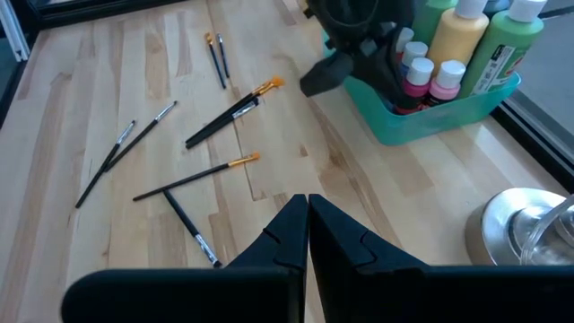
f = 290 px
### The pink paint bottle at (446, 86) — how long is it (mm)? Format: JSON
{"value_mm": 53}

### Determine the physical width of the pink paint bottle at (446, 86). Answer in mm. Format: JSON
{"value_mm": 32}

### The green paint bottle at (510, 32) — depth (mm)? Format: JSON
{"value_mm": 305}

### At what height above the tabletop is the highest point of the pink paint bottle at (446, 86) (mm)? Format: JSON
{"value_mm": 102}

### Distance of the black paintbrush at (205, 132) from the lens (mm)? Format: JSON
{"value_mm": 424}

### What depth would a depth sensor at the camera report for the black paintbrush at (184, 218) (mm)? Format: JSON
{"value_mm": 345}

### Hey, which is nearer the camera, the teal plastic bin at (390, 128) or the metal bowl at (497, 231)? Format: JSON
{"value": "metal bowl"}

